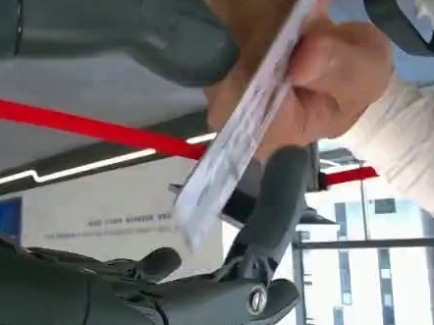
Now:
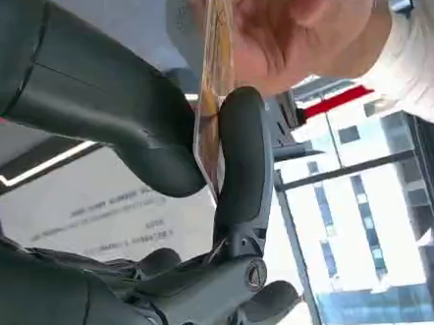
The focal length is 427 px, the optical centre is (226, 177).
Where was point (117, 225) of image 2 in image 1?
[130, 244]
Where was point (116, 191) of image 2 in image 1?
[134, 212]
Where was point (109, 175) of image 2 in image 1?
[134, 193]
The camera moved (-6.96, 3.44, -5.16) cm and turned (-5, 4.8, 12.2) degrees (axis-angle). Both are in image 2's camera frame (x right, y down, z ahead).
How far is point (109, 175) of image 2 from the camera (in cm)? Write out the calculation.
In image 1: (134, 193)
Lens distortion: small
Corrected for the turn = (134, 193) rotated by (5, -4.8, -12.2) degrees = (98, 179)
Disparity in x = 98 - 109 = -11 px
Pixels from centre = 98 - 226 = -128 px
Depth = (focal length * move right - pixels from centre * move ahead) / disparity = (427 * (-6.96) - (-128) * (-5.16)) / (-11) = (-2971.92 - 660.48) / (-11) = -3632.4 / (-11) = 330.2 cm
